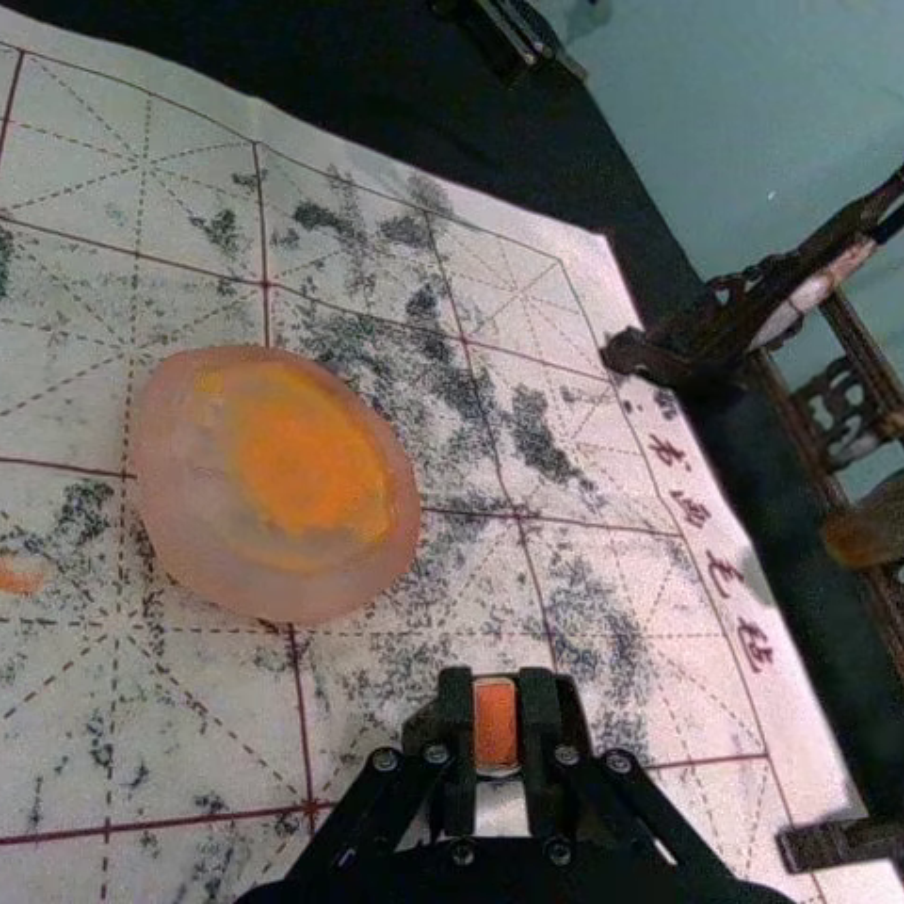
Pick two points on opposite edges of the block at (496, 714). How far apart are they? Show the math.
Real size ~ 2.1 cm
Edges: (496, 677), (496, 776)
Apparent size = 776 - 677 = 99 px
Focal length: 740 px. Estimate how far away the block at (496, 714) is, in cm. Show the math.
Distance from the camera = focal length * real size / apparent size = 740 * 2.1 / 99 = 15.7 cm
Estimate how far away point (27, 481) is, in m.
0.207
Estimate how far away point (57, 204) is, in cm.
27.1
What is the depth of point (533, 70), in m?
0.315
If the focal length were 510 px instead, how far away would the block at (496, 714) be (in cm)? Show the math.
Distance from the camera = focal length * real size / apparent size = 510 * 2.1 / 99 = 10.8 cm
